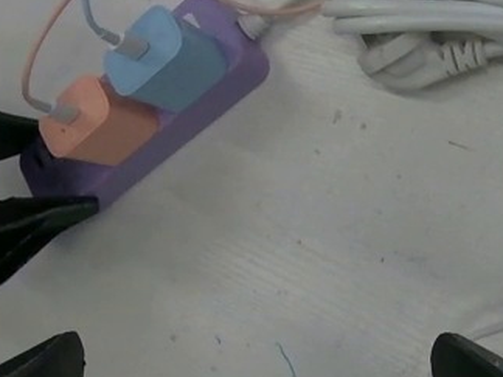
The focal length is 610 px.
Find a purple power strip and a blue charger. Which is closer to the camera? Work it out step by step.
Purple power strip: pixel (52, 177), depth ~ 35.9 cm
Blue charger: pixel (182, 62), depth ~ 27.4 cm
Depths: 27.4 < 35.9
Closer: blue charger
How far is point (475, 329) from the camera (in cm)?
29.3
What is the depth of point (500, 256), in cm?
28.6
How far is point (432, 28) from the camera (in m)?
0.265
